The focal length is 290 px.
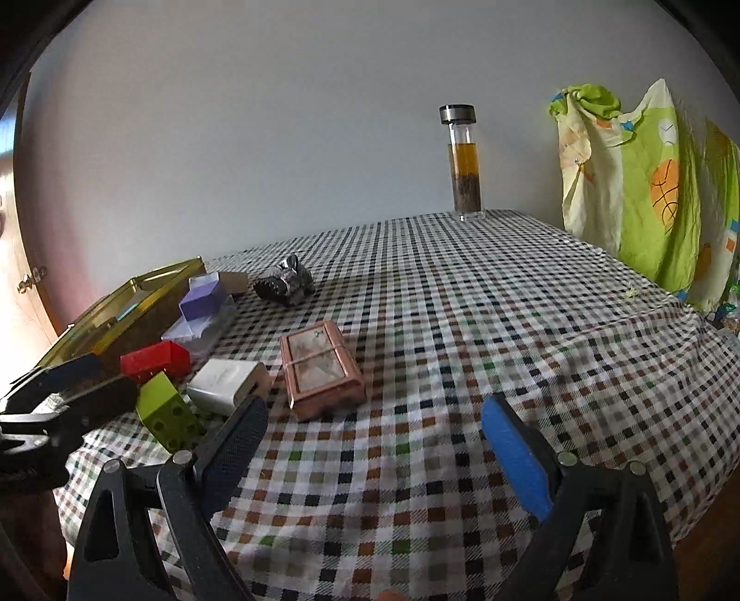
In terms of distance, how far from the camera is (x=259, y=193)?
0.50 meters

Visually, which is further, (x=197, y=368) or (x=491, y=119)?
(x=491, y=119)

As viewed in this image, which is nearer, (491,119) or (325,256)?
(325,256)

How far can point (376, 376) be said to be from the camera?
0.17m

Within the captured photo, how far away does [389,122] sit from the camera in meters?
0.44

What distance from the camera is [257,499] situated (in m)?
0.10

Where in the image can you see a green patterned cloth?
(648, 185)

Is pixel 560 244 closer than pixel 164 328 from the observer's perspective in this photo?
No

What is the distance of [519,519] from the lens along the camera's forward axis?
0.08 meters

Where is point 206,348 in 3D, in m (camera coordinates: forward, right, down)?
(0.212, -0.143, 0.026)

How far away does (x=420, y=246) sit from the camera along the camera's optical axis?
0.37 m

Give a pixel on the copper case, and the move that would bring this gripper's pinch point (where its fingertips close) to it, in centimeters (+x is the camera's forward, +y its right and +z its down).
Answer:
(322, 370), offset (2.6, -3.0, -0.7)

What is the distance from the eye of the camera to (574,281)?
8.93 inches

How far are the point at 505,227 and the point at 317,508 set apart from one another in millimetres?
447

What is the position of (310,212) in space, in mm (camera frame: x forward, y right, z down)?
(525, -125, -207)

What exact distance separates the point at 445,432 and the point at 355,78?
570mm

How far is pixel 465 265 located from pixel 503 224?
7.94 inches

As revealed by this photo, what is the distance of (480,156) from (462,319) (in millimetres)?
442

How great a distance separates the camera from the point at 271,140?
17.55 inches
